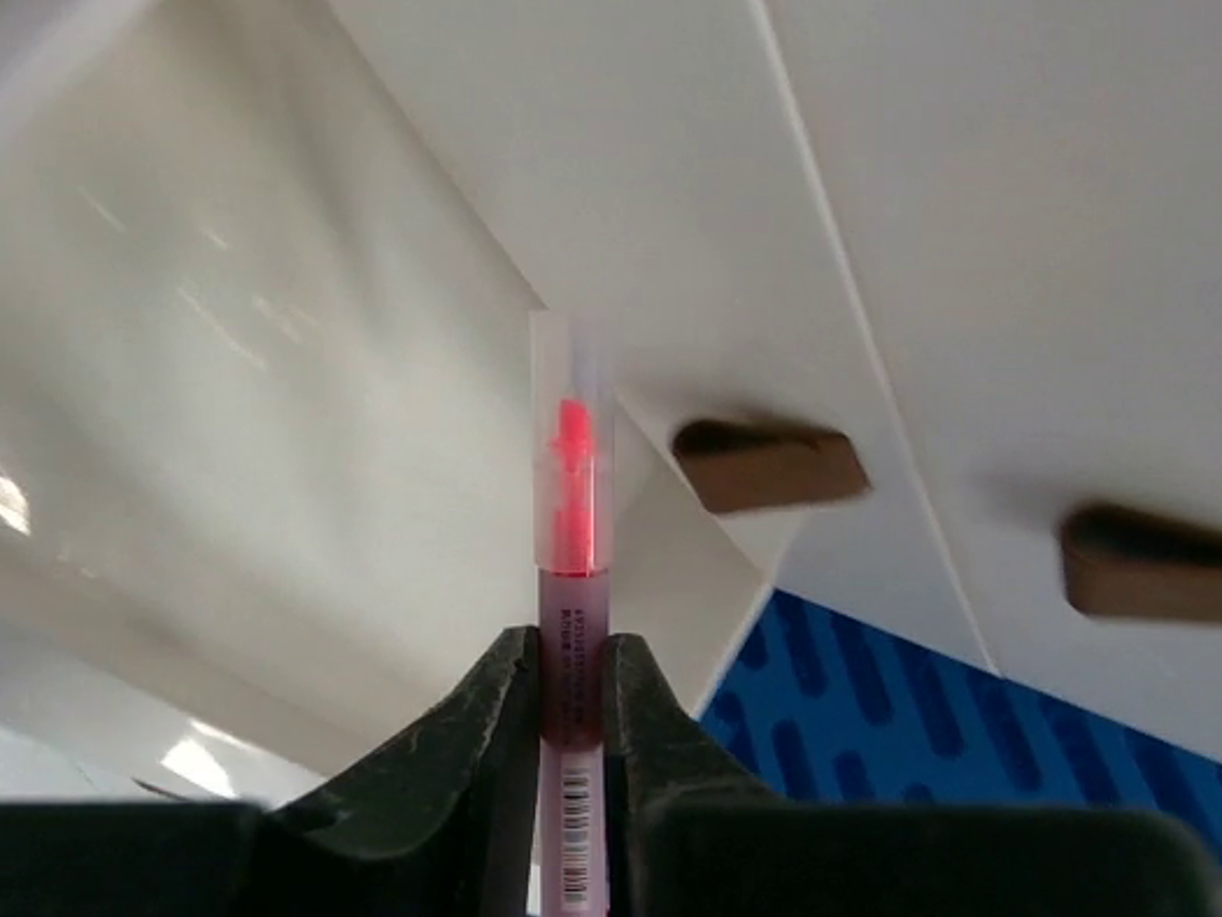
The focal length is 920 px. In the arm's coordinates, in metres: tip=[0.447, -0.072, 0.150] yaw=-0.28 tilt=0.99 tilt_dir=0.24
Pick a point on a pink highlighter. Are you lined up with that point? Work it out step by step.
Pink highlighter: at (569, 555)
Where the gripper would land, going straight down: (160, 466)
Offset right in the image ~ -0.005 m, after correcting for the viewing angle (in raw pixels, the point is right of the landing spot)
Offset up in the image ~ 0.019 m, after correcting for the viewing angle (in raw pixels, the point is below the landing spot)
Image right, in the arm's axes = (cos(yaw), sin(yaw)) = (cos(-0.28), sin(-0.28)) = (0.961, -0.276)
Image up, in the arm's axes = (-sin(yaw), cos(yaw)) = (0.276, 0.961)
Move = offset right * image right + offset up * image up = -0.005 * (0.961, -0.276) + 0.019 * (0.276, 0.961) = (0.000, 0.020) m
Goal = tip + move = (0.447, -0.072) + (0.000, 0.020) = (0.447, -0.052) m
Distance to move = sqrt(0.000**2 + 0.020**2) = 0.02000 m
Lined up (within 0.02 m)? 0.02000 >= 0.02, so no
